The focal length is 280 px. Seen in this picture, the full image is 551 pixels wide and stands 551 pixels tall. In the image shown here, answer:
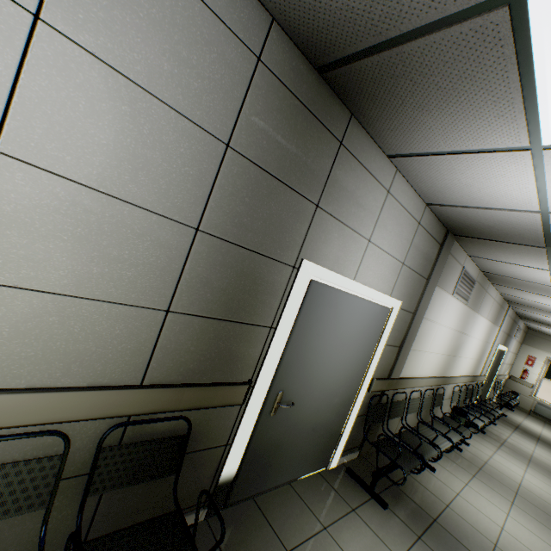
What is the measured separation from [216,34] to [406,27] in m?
0.88

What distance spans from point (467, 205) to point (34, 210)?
3.31m

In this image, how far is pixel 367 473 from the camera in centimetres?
350

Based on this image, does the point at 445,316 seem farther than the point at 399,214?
Yes

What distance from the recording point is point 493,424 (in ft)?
25.6

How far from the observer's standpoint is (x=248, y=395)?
2141 mm

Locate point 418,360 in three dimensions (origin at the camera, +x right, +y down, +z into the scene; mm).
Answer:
(2256, 1335, 4336)

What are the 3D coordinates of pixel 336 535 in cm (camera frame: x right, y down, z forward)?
(54, 233, 247)

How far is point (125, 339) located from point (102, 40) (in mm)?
1315

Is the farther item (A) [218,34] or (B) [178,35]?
(A) [218,34]

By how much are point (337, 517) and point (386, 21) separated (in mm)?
3768

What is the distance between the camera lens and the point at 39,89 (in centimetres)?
101

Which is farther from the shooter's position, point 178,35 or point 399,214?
point 399,214

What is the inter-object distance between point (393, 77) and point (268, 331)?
1.77 metres

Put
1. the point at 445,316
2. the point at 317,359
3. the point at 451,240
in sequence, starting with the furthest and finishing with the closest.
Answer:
the point at 445,316 → the point at 451,240 → the point at 317,359

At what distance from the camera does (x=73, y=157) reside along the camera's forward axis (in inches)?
44.2

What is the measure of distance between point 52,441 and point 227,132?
1.80 meters

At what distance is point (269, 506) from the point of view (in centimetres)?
250

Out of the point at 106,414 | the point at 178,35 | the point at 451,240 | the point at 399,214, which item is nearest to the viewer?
the point at 178,35

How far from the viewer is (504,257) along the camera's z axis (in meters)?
3.84

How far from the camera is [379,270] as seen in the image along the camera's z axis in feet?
9.37

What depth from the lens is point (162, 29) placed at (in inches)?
46.9

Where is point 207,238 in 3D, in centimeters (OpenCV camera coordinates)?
(-39, -21, 158)
